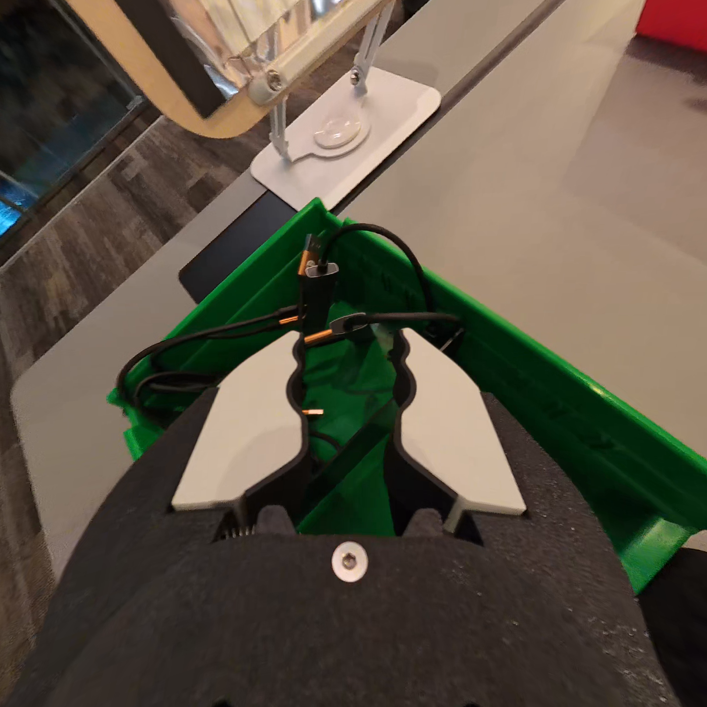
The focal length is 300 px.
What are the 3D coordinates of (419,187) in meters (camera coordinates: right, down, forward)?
(0.073, -0.183, 0.327)

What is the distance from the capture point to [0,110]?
220.5 centimetres

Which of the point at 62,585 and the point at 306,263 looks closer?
the point at 62,585

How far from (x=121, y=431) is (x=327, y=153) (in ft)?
1.335

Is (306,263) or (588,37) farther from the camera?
(588,37)

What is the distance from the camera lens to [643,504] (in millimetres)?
162

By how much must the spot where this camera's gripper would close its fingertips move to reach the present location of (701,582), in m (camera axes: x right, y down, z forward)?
(0.195, 0.136, 0.021)

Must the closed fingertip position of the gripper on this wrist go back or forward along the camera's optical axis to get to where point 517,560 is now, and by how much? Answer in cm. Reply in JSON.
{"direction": "back", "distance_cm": 9.1}

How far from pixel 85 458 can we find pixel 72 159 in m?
2.897

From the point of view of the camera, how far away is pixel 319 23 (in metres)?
0.223

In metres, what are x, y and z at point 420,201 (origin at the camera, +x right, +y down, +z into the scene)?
(0.072, -0.165, 0.321)

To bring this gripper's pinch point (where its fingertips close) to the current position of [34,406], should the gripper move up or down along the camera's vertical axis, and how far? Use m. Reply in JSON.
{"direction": "down", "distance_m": 0.076}

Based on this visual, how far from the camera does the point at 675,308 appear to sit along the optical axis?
0.742 feet

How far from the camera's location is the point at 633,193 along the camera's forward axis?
262 millimetres

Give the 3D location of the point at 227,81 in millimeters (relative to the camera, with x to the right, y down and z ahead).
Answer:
(-92, -198, 216)

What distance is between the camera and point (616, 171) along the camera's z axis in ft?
0.895

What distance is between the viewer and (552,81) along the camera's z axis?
1.067 feet

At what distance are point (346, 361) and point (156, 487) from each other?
0.221 meters

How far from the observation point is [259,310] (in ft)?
0.816

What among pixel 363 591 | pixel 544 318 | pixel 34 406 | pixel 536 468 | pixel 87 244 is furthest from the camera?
pixel 87 244

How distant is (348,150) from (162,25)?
0.214 meters

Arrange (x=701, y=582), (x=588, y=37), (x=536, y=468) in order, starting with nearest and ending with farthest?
(x=536, y=468)
(x=701, y=582)
(x=588, y=37)

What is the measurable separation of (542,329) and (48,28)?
3997mm

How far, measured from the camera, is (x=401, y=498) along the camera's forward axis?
75mm

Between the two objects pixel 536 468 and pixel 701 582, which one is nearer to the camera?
pixel 536 468

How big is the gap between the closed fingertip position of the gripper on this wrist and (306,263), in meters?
0.089

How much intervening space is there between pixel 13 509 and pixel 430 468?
2031mm
